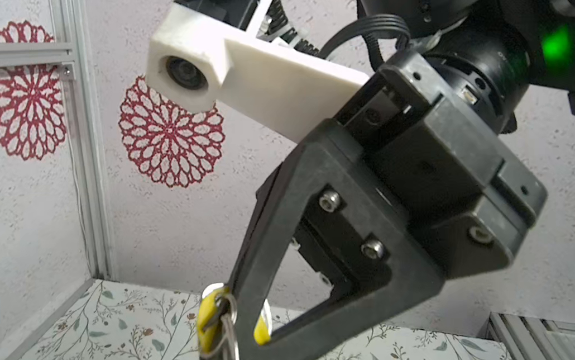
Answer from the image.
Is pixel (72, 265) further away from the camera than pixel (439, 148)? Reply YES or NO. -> YES
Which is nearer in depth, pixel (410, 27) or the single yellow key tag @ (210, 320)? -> In this photo, of pixel (410, 27) and the single yellow key tag @ (210, 320), the one closer to the camera is the single yellow key tag @ (210, 320).
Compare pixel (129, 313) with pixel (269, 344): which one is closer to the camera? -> In the comparison between pixel (129, 313) and pixel (269, 344), the closer to the camera is pixel (269, 344).
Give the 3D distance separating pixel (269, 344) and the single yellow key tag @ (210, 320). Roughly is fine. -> As the crow flies, pixel (269, 344) to the single yellow key tag @ (210, 320) is 2 centimeters.
